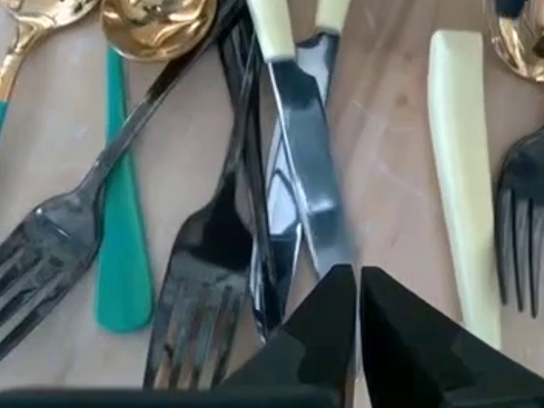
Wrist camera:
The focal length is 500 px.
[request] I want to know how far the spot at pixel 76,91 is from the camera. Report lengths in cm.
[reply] About 16.8 cm.
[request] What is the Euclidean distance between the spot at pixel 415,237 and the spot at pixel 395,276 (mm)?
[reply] About 15 mm.
